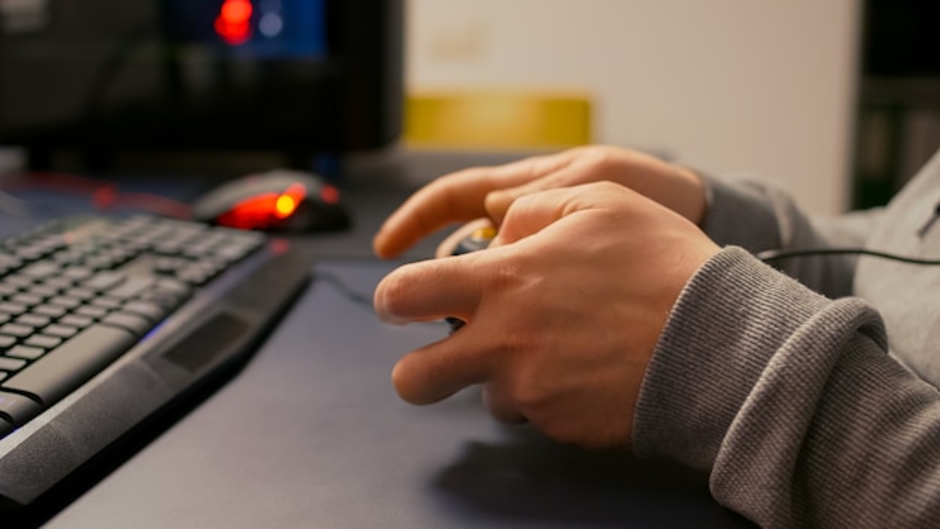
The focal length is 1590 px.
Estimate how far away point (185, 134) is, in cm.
150.3
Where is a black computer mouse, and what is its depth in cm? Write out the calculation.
Location: (275, 203)
Edge pixels: (194, 203), (344, 203)
Apparent size = 344 - 194 = 150 px
Real size ~ 11.5 cm
Distance = focal length * real size / apparent size = 1590 * 11.5 / 150 = 121.9 cm
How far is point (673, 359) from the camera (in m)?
0.781
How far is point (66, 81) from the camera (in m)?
1.494
